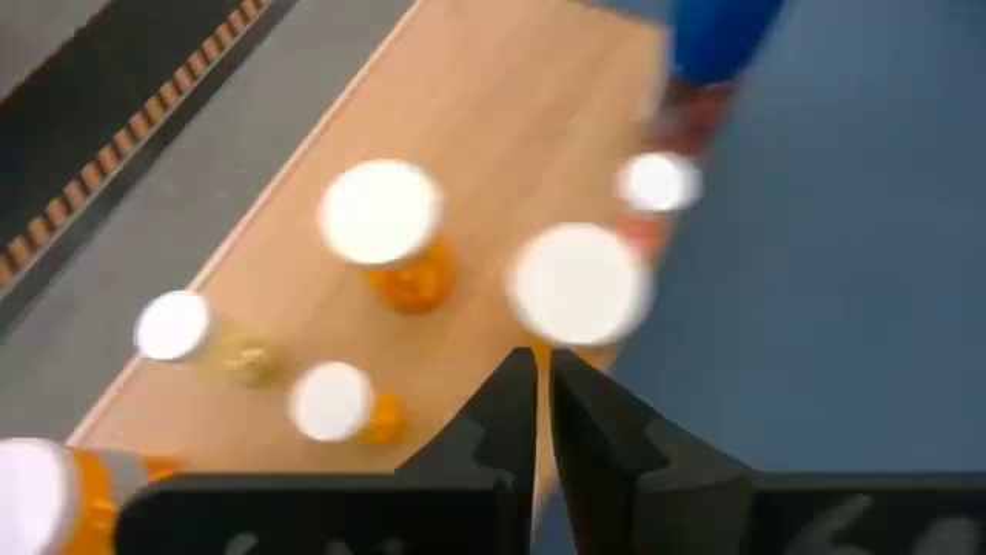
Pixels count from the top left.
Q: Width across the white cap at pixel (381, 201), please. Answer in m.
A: 0.046
